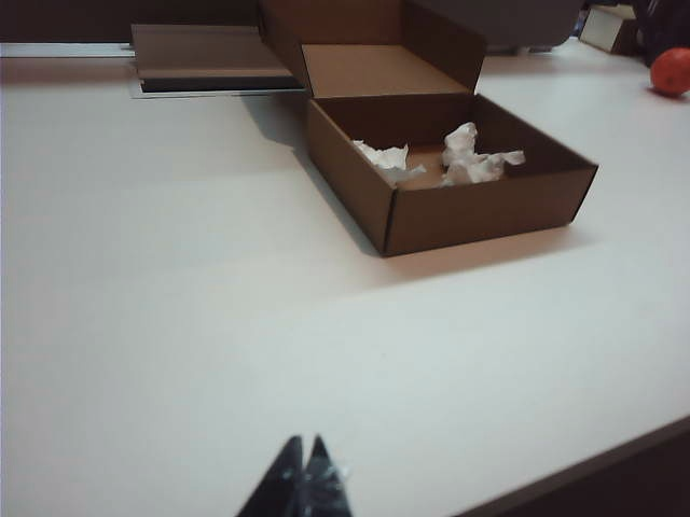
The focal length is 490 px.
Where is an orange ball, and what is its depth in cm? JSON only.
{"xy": [670, 70], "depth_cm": 81.6}
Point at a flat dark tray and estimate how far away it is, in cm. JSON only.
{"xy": [210, 59], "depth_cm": 68.1}
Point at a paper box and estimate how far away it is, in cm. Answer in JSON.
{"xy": [465, 210], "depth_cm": 39.6}
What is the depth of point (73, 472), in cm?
23.4
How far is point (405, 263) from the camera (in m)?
0.39
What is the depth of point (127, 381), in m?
0.28
